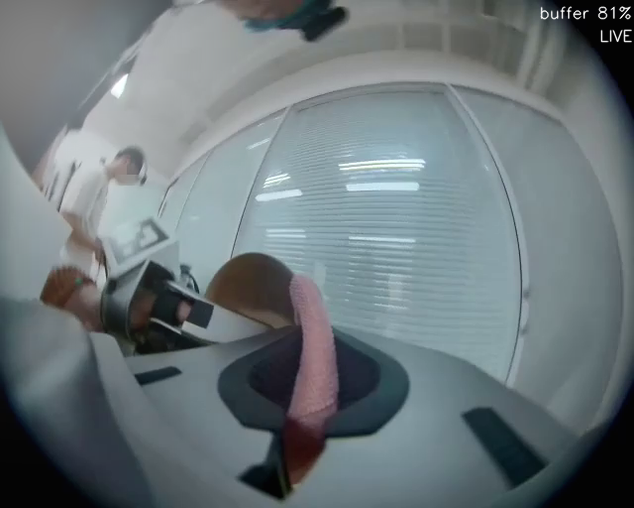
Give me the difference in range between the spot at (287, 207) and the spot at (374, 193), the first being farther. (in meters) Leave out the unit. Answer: 0.123
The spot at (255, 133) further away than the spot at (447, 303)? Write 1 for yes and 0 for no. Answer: 1
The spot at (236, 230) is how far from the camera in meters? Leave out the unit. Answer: 0.664
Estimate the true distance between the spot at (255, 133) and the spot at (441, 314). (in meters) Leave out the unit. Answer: 1.511
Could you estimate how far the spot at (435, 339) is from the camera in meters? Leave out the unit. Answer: 0.283
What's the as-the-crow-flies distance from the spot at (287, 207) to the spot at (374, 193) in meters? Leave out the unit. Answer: 0.328
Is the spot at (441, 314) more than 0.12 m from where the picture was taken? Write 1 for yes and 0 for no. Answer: 1
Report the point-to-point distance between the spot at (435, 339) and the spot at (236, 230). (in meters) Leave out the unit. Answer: 0.848
